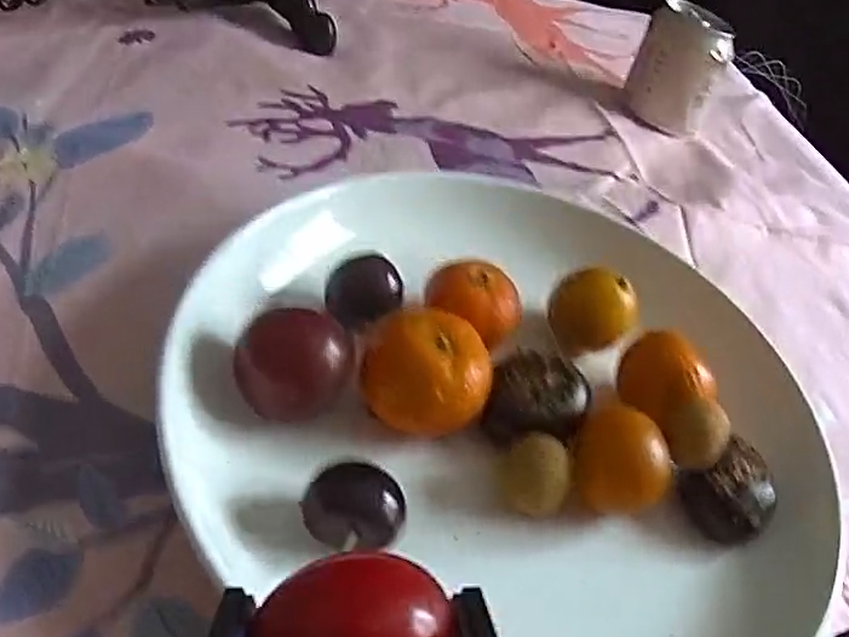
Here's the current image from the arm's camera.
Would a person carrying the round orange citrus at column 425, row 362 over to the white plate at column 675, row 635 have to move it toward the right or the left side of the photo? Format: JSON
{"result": "right"}

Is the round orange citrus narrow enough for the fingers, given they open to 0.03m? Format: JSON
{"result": false}

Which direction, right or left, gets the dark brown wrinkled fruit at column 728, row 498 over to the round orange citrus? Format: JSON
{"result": "left"}

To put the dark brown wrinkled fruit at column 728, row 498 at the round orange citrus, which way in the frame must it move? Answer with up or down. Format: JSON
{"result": "up"}

